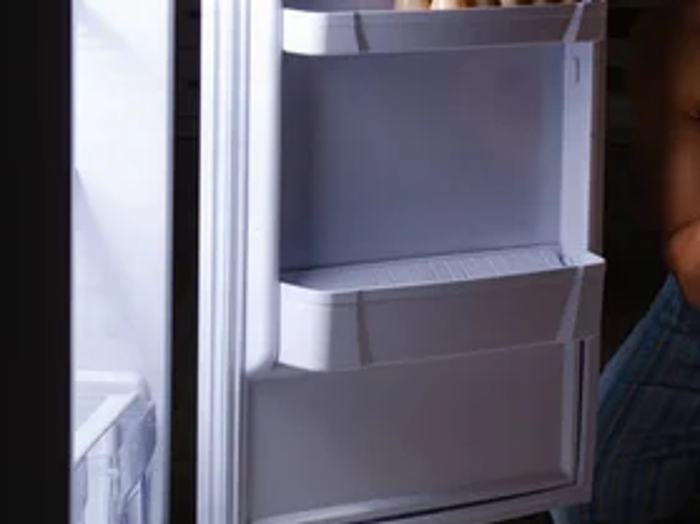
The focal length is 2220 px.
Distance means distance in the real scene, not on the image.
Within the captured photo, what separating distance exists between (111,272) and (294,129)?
0.77 ft

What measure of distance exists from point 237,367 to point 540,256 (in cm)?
37

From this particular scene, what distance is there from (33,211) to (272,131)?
0.83m

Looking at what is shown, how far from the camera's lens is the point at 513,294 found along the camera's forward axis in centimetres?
232

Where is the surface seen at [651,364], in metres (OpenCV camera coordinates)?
(0.34, 0.12, 2.54)

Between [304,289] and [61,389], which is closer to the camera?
[61,389]

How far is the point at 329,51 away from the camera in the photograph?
214 centimetres

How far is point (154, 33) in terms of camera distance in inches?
85.1

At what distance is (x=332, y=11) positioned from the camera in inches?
87.6

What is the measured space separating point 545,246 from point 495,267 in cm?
11

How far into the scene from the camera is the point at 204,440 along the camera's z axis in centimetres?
226

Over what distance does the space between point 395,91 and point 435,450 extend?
39cm

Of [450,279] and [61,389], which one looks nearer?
[61,389]

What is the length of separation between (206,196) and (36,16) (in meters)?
0.85

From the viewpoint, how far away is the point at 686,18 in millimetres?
2455

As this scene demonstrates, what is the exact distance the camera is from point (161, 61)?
2.16 meters

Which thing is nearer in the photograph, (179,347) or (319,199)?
(319,199)

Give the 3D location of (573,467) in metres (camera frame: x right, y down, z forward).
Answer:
(0.25, 0.23, 2.47)

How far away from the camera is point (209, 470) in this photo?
2265mm

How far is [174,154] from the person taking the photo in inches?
88.1

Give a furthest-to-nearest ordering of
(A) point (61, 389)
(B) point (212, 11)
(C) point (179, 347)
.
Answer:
1. (C) point (179, 347)
2. (B) point (212, 11)
3. (A) point (61, 389)

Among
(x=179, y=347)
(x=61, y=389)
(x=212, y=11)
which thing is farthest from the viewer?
(x=179, y=347)

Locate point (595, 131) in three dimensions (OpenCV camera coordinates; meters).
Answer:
(0.26, -0.14, 2.36)
